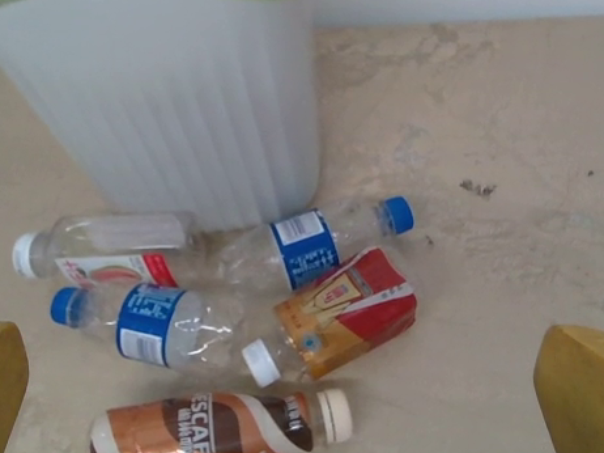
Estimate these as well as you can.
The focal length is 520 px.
the brown Nescafe bottle left or right of hand:
Left.
forward reach from the jaw tips to the brown Nescafe bottle:
13.8 centimetres.
